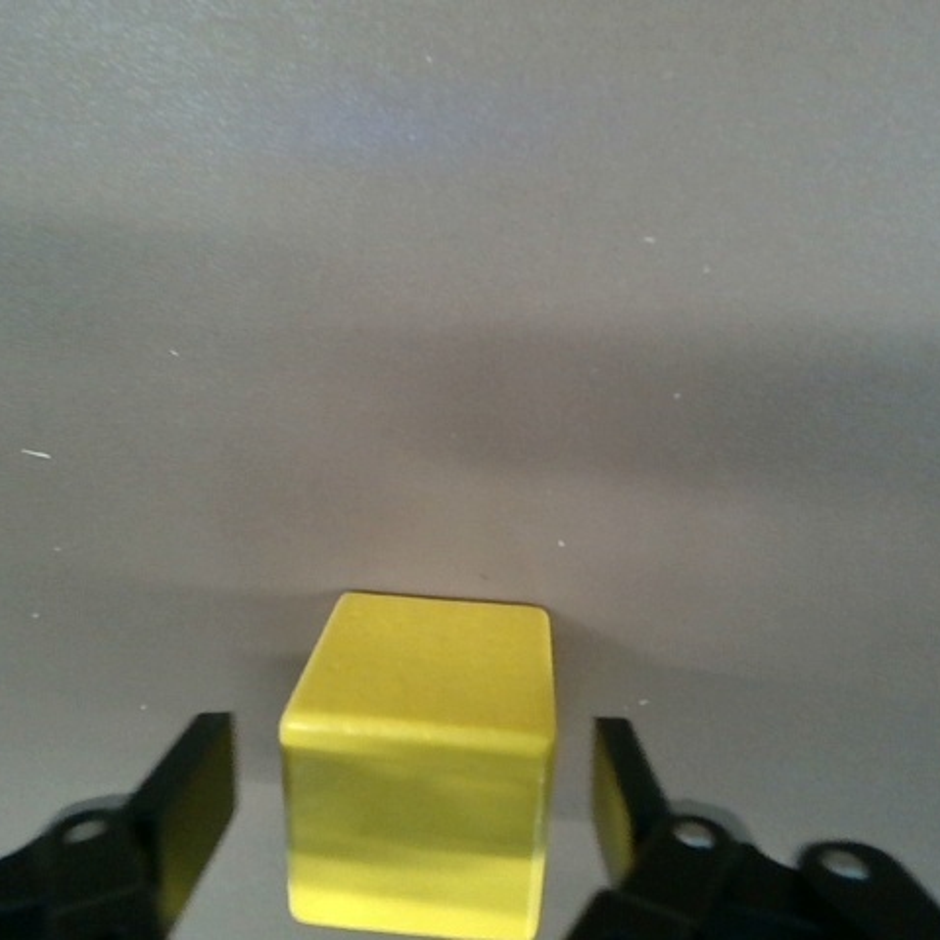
[INFO] gap fingertips the block: 3 cm.
